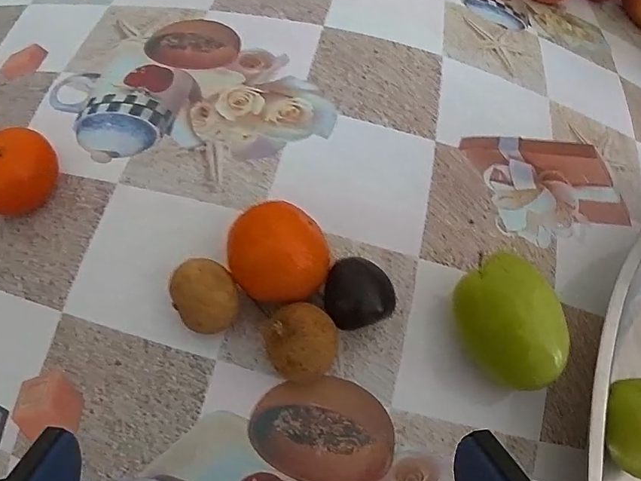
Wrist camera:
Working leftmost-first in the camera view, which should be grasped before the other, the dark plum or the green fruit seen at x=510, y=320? the dark plum
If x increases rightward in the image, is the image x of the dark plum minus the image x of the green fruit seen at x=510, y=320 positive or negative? negative
